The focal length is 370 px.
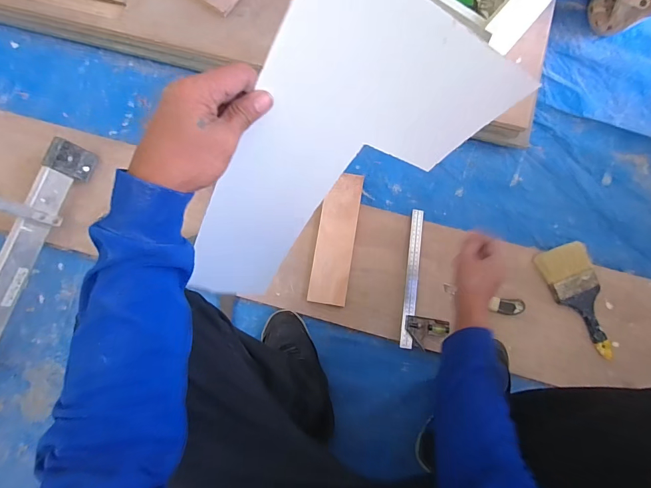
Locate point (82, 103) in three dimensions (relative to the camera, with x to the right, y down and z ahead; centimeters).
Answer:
(-62.6, -36.3, 97.2)

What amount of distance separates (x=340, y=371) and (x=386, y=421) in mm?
137

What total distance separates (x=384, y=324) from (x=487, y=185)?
0.410 m

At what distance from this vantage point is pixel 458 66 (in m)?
0.307

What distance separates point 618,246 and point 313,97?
85.4 centimetres

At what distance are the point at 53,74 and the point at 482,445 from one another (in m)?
1.236

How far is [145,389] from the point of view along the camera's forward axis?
0.309 metres

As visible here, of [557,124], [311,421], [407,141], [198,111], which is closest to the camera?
[198,111]

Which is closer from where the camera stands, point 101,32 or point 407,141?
point 407,141

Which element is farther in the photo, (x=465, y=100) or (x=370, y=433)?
(x=370, y=433)

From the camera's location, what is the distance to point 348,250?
0.826 m

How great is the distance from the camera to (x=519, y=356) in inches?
29.82

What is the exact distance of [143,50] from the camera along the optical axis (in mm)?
950

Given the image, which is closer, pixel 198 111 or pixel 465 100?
pixel 198 111

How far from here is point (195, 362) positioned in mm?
407

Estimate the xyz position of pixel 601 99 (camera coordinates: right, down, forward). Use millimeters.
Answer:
(685, -359, 892)

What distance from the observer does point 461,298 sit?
0.540 meters

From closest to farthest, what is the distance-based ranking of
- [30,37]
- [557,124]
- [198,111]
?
[198,111] → [557,124] → [30,37]

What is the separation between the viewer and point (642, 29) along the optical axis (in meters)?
0.909

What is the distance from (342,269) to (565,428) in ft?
1.597

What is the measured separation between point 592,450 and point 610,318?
49.3 centimetres

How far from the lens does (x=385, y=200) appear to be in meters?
0.872

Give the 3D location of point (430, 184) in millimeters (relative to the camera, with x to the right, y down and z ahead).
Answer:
(250, -141, 867)
